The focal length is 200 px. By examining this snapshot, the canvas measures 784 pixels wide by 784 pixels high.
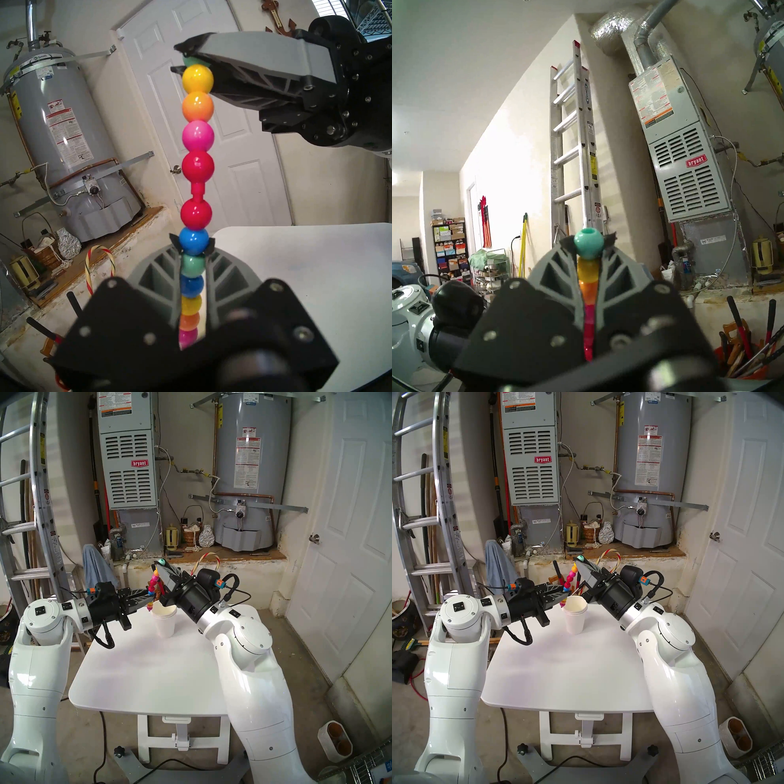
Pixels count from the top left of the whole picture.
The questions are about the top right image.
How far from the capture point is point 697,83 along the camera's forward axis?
166.9 centimetres

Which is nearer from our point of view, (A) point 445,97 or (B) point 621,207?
(B) point 621,207

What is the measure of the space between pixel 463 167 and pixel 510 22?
355.8 cm

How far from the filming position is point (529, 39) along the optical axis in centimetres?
188.0

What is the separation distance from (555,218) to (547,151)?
826 millimetres

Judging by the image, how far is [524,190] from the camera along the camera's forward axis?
7.528ft

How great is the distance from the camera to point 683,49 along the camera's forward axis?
5.668ft

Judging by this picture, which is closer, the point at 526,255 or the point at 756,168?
the point at 756,168

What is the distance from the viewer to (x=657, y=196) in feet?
5.655

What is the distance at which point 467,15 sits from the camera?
139.5 centimetres

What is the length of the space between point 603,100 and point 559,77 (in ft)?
1.867

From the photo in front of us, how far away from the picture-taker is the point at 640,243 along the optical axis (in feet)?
4.600

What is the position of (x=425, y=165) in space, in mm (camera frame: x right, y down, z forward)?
(-3553, -666, 3844)

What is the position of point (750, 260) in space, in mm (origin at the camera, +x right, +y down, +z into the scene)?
(972, 386, 1035)

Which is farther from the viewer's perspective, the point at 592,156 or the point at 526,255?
the point at 526,255

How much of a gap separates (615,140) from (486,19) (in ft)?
5.646

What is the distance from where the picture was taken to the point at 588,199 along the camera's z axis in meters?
1.187

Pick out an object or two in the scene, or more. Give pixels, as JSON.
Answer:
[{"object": "top teal bead", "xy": [589, 246]}]
